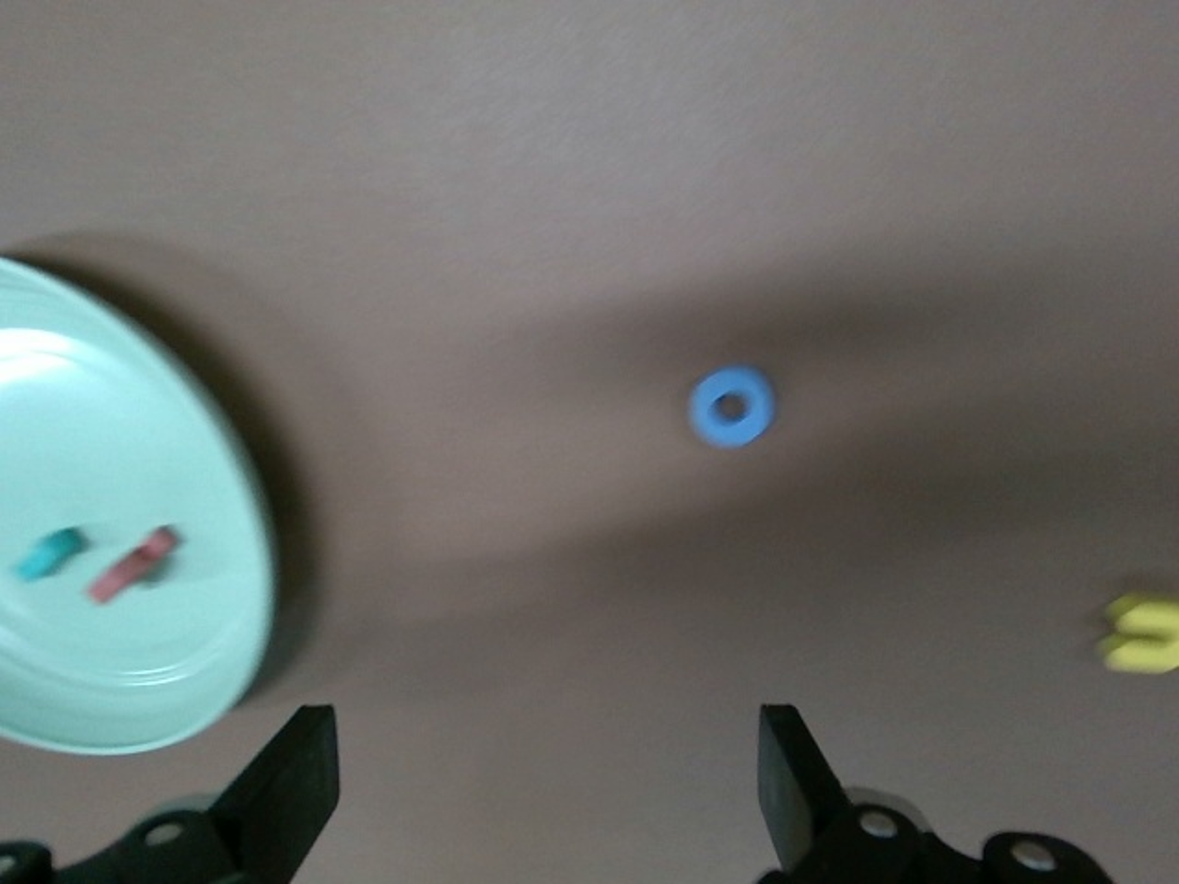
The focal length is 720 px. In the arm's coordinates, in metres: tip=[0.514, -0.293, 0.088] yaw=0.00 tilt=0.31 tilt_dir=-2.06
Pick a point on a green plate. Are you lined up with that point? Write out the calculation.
Green plate: at (116, 446)
Spot straight below the gripper: (604, 532)
Error right in the image: about -0.181 m
Error up in the image: about 0.028 m
Image right, in the arm's axes = (cos(yaw), sin(yaw)) = (cos(0.00), sin(0.00)) = (1.000, 0.000)
Image up, in the arm's axes = (-sin(yaw), cos(yaw)) = (0.000, 1.000)
Move = error right * image right + error up * image up = -0.181 * (1.000, 0.000) + 0.028 * (0.000, 1.000) = (-0.181, 0.028) m
Target = tip + move = (0.514, -0.293) + (-0.181, 0.028) = (0.333, -0.265) m
Distance to move = sqrt((-0.181)^2 + 0.028^2) = 0.183 m
Lined up (within 0.02 m)? 0.183 >= 0.02, so no
